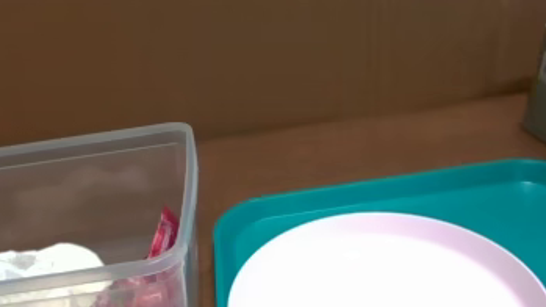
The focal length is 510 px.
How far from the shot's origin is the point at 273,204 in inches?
17.26

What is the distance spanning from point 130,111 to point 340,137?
0.247 metres

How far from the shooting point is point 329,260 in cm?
36.9

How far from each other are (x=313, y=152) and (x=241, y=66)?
0.428 ft

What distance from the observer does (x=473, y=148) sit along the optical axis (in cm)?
53.2

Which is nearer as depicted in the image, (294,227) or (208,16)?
(294,227)

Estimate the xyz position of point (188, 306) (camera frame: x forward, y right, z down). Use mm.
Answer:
(272, -47, 84)

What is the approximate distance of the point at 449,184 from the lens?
454mm

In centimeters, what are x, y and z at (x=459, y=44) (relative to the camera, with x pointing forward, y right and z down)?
(60.9, 20.5, -11.9)

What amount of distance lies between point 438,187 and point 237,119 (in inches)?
10.15

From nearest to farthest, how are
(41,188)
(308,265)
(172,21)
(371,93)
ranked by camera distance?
(308,265) < (41,188) < (172,21) < (371,93)

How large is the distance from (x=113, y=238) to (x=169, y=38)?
0.248 metres

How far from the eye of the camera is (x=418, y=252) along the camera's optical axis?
36.6cm

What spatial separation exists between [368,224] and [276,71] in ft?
0.868

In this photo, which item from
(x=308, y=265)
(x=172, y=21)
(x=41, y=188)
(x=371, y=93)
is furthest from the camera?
(x=371, y=93)

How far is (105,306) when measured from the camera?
0.248 metres

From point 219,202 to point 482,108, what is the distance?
33.3 centimetres

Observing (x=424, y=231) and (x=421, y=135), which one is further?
(x=421, y=135)

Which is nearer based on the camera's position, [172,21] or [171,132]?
[171,132]

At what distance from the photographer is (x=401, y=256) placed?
14.50 inches

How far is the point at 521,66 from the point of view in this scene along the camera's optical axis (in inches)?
24.90

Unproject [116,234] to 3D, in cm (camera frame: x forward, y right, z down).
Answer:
(42.4, -13.6, 6.9)

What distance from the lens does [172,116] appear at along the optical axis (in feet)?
2.000
